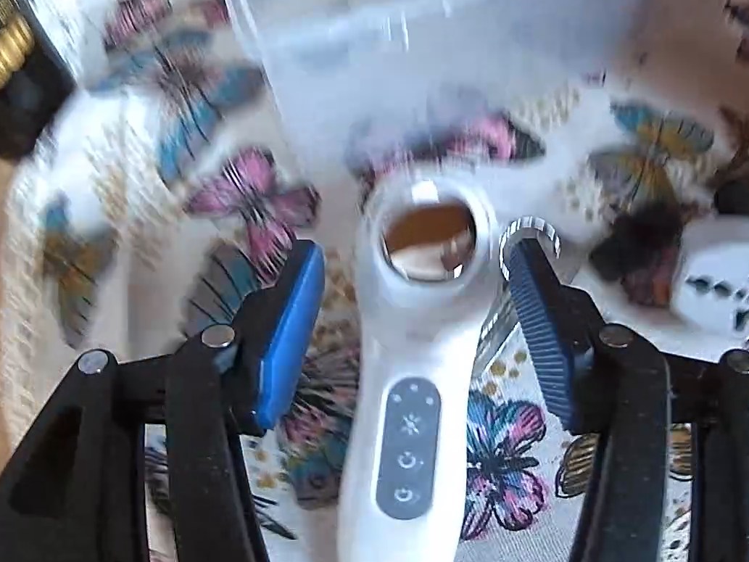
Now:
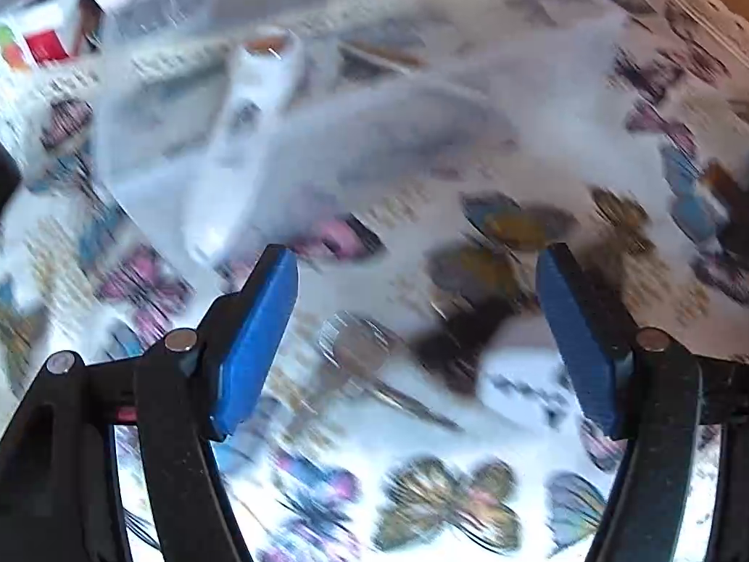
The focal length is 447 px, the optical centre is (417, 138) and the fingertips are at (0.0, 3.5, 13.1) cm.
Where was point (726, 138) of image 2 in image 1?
out of view
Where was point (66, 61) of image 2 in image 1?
out of view
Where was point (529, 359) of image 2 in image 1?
[734, 253]
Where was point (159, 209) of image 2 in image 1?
[309, 80]
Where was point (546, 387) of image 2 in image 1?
[745, 284]
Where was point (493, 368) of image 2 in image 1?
[695, 267]
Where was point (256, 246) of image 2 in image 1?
[399, 145]
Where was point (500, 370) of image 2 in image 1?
[703, 268]
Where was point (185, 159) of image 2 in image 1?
[347, 18]
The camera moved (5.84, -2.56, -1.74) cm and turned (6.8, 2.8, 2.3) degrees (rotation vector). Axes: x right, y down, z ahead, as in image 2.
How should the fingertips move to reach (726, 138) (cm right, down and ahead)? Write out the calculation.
In image 1: out of view, so can't triangulate
Estimated depth ≈ 24.8 cm
Right of the camera ≈ 20.8 cm
Down from the camera ≈ 0.0 cm
Offset = (right, down, depth) − fingertips = (20.8, 0.0, 24.8) − (0.0, 3.5, 13.1) = (20.8, -3.5, 11.7) cm
Would closing now pinch that exact spot? no
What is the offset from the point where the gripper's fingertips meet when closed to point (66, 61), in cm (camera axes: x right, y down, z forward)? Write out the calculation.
In image 1: out of view, so can't triangulate
Estimated depth ≈ 21.9 cm
Right of the camera ≈ -22.7 cm
Down from the camera ≈ -5.0 cm
Offset = (right, down, depth) − fingertips = (-22.7, -5.0, 21.9) − (0.0, 3.5, 13.1) = (-22.7, -8.5, 8.8) cm
Would closing now pinch that exact spot? no
